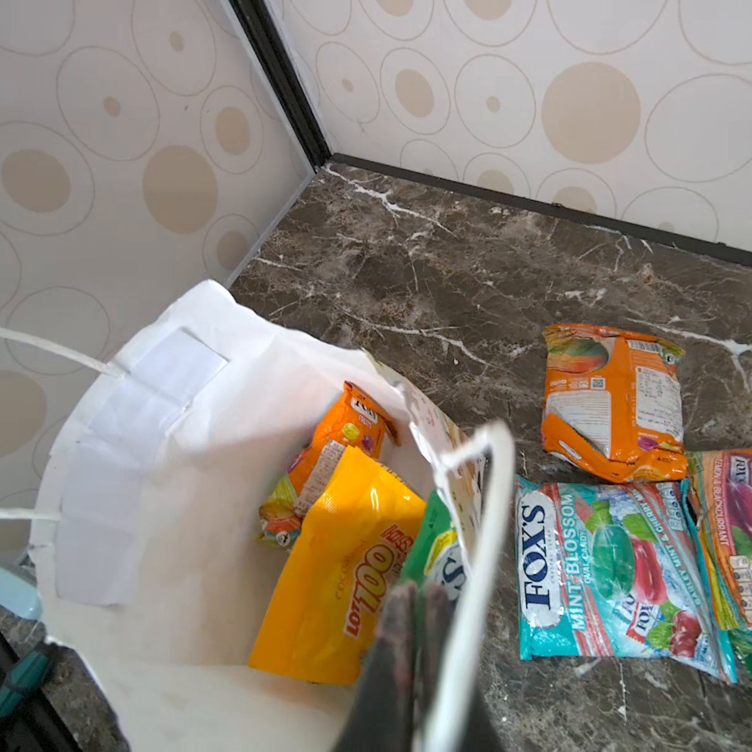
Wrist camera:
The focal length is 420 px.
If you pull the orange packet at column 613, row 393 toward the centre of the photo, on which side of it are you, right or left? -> Left.
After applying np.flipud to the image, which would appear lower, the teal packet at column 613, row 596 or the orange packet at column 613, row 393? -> The orange packet.
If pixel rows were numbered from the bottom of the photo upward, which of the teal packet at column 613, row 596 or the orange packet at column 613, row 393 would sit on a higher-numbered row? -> The orange packet.
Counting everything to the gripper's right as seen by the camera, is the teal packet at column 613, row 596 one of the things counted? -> Yes.
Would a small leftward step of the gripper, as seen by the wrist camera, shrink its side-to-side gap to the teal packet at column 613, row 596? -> No.
